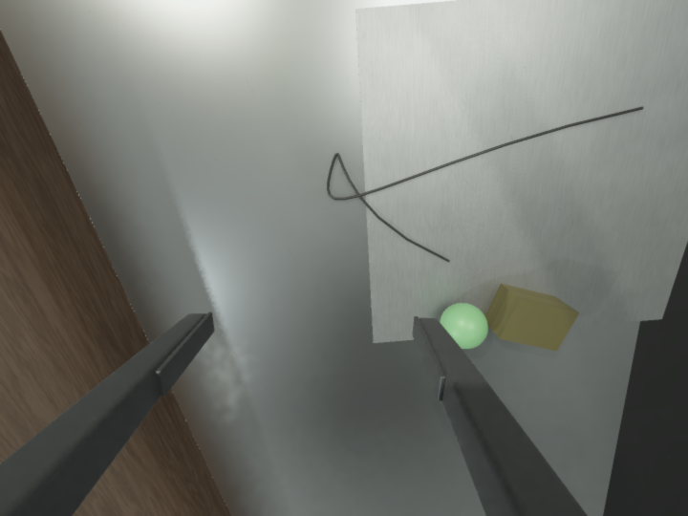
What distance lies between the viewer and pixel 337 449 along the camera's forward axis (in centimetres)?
49.0

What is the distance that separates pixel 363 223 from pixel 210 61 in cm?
23.0

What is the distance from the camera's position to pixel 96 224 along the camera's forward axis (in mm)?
354

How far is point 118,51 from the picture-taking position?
29.6 centimetres

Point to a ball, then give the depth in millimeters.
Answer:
[465, 325], 355 millimeters

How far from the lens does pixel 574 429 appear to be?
19.27 inches

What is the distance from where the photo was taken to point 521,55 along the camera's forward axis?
0.306 m

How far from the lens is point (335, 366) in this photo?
1.422 ft

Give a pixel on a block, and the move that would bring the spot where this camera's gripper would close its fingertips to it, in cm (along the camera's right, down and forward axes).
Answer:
(529, 317), offset (23.5, 5.0, 25.8)

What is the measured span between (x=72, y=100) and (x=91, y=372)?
1.054 ft

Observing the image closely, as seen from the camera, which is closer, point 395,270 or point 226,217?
point 226,217

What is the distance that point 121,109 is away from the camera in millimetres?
314

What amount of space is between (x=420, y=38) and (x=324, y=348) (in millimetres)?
382

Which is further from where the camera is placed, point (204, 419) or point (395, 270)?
point (204, 419)

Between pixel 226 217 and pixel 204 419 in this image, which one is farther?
pixel 204 419

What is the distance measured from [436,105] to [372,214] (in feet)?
0.439

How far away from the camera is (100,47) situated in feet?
0.968

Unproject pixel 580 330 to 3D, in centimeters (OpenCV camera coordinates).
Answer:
(33.4, 10.2, 42.4)

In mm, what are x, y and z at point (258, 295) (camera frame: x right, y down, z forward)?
(-112, 49, 392)
